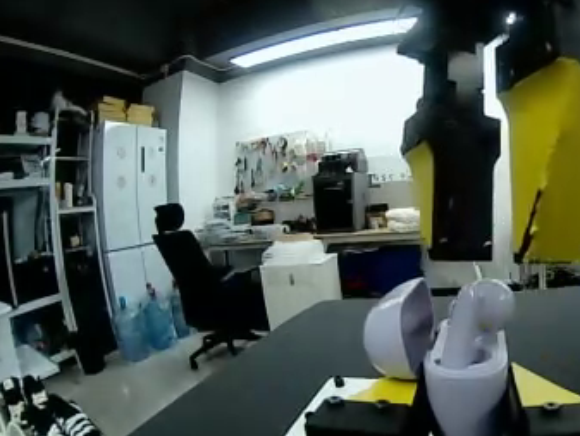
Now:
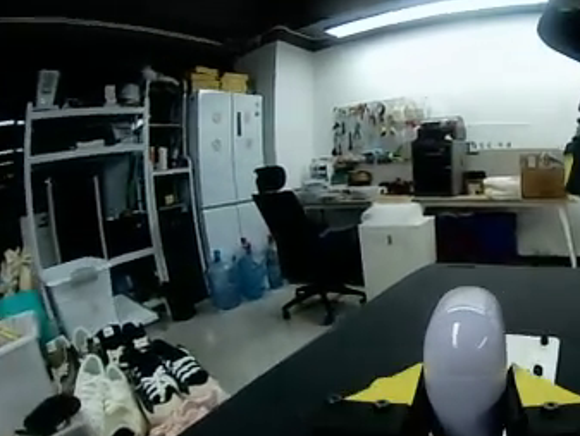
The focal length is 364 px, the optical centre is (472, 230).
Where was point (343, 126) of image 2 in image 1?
[245, 162]
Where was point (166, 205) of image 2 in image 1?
[71, 248]
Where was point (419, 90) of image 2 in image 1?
[320, 123]
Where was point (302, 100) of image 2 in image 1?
[205, 135]
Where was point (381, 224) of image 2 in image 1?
[283, 264]
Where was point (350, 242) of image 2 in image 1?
[252, 283]
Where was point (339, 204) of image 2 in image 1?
[242, 244]
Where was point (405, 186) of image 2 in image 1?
[307, 224]
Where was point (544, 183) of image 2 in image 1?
hidden
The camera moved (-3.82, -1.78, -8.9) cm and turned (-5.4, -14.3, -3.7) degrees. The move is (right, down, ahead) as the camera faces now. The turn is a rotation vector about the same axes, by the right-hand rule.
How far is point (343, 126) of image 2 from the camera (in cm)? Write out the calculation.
In image 1: (245, 162)
Lens distortion: too large to triangulate
Depth ≈ 366.8 cm
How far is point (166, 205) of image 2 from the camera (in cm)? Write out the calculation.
In image 1: (71, 248)
Lens distortion: too large to triangulate
Depth ≈ 225.7 cm
